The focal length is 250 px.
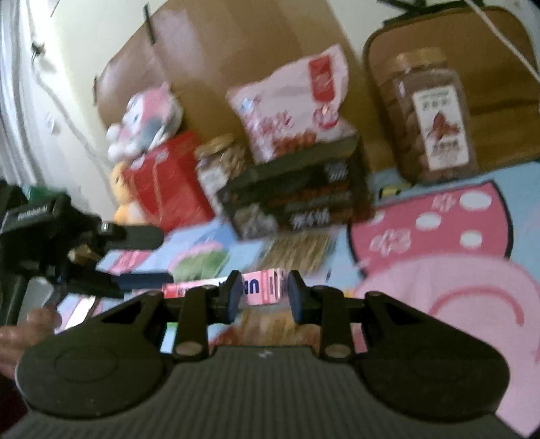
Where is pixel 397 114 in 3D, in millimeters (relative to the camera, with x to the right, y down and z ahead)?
(232, -175, 362)

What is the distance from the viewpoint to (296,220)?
30.9cm

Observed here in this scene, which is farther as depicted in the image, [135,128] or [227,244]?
[135,128]

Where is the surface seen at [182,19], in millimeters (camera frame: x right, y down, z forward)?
(-181, -442, 415)

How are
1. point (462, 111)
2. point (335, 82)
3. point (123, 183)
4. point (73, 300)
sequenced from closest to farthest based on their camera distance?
point (462, 111) < point (335, 82) < point (73, 300) < point (123, 183)

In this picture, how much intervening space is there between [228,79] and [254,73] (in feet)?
0.202

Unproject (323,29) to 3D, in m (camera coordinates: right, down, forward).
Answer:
(0.107, -0.329, 0.346)

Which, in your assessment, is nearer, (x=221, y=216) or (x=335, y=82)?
(x=335, y=82)

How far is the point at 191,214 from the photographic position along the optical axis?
1.728 ft

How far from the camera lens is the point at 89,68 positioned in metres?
0.583

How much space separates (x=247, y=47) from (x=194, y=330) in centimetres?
50.3

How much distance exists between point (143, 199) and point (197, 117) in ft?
0.761

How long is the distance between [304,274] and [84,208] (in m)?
0.878

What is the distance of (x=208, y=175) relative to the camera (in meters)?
0.461

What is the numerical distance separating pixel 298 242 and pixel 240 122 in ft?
1.104

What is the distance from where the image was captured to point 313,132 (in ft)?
1.256

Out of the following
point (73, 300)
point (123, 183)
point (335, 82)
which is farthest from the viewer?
point (123, 183)

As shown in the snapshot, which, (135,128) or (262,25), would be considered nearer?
(262,25)

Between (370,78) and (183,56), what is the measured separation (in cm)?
40.3

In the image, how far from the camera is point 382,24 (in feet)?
0.982

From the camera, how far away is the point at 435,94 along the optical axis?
0.211 m

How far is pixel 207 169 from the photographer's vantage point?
18.13 inches

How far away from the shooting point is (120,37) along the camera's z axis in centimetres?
49.0
